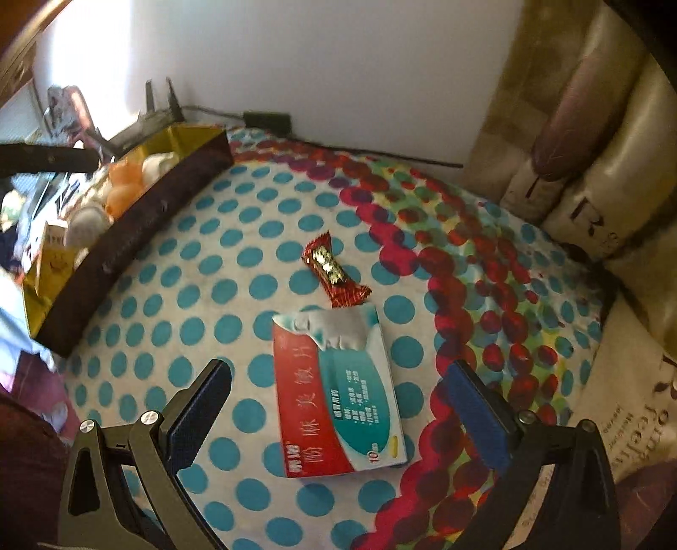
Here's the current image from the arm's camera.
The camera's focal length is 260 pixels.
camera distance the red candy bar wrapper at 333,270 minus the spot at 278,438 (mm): 43
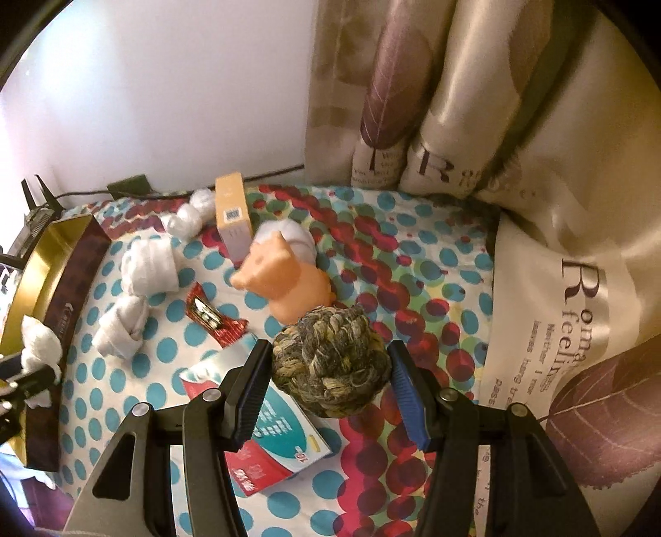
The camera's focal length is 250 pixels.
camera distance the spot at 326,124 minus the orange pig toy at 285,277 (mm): 71
